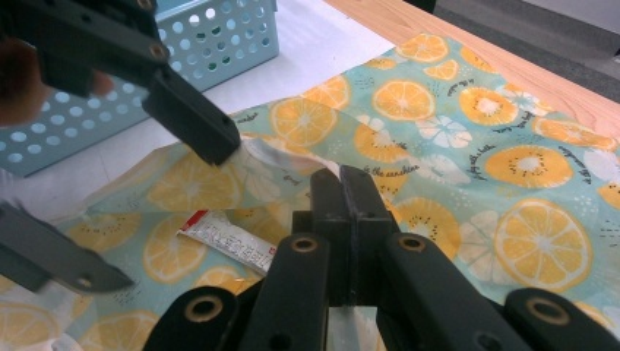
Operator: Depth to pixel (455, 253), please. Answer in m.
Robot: 0.190 m
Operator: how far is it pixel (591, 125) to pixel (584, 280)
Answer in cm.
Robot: 16.6 cm
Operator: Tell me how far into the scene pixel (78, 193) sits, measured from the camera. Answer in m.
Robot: 0.258 m
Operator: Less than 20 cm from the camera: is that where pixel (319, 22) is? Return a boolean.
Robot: False
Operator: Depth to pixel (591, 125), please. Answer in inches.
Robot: 10.6 in
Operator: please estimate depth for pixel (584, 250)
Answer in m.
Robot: 0.173 m
